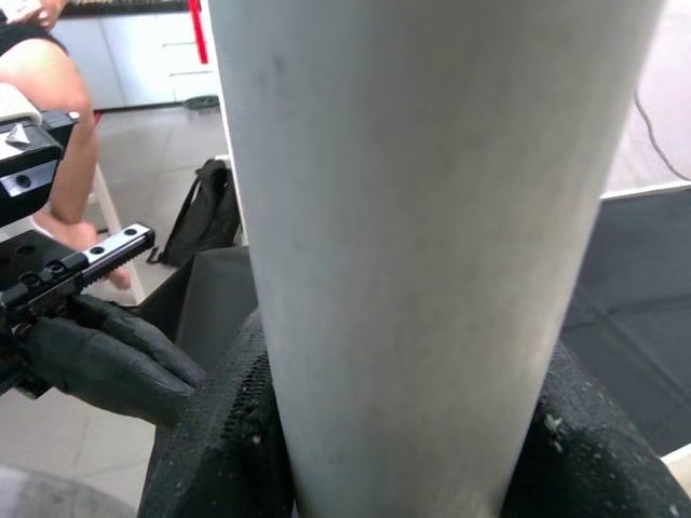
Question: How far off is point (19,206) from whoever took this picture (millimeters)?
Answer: Approx. 184 mm

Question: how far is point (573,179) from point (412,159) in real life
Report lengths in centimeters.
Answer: Approx. 1.7 cm

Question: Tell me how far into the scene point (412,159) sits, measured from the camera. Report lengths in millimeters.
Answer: Approx. 41 mm

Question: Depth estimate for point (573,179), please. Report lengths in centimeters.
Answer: Approx. 4.4 cm

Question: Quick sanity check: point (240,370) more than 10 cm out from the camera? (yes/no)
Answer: No

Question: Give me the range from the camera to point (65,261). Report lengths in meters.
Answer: Approx. 0.183 m

